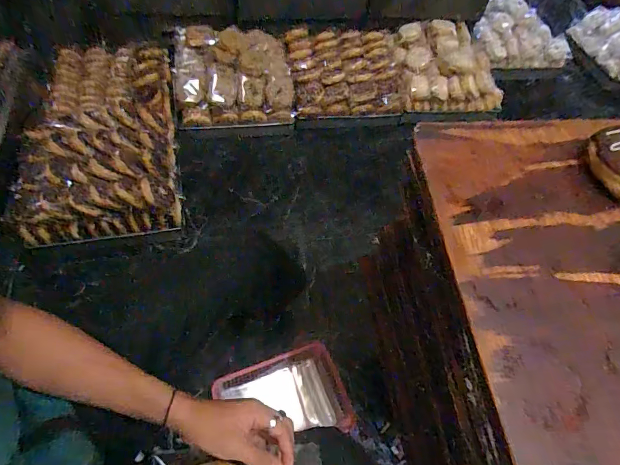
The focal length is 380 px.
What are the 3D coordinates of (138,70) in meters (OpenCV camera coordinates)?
(-0.589, -0.556, 1.284)

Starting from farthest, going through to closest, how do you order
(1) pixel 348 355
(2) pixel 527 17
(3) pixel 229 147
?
(2) pixel 527 17
(3) pixel 229 147
(1) pixel 348 355

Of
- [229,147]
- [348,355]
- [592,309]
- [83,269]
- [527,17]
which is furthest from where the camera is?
[527,17]

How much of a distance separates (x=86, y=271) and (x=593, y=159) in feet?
3.742

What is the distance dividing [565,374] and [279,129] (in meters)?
1.171

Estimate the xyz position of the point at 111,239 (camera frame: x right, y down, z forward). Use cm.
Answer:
(-54.8, 1.8, 102.9)

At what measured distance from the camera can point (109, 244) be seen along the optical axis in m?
1.034

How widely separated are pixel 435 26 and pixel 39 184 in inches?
59.80

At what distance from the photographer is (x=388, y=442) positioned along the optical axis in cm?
86.6

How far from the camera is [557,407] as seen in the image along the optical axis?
1.061 ft

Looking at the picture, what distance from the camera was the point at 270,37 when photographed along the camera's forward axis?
5.003 ft

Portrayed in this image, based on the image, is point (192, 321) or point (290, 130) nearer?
point (192, 321)

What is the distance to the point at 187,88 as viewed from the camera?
4.208 ft

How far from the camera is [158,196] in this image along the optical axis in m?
0.988

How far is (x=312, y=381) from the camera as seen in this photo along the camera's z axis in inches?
36.04

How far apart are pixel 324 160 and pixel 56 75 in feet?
3.333

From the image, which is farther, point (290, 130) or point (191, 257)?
point (290, 130)

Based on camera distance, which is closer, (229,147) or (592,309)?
(592,309)

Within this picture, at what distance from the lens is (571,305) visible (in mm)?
371

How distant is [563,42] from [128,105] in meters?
1.771

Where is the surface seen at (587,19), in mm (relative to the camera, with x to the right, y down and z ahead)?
(1342, -1034, 1936)

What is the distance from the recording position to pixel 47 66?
1.328 m

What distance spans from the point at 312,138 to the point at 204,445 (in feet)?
3.747
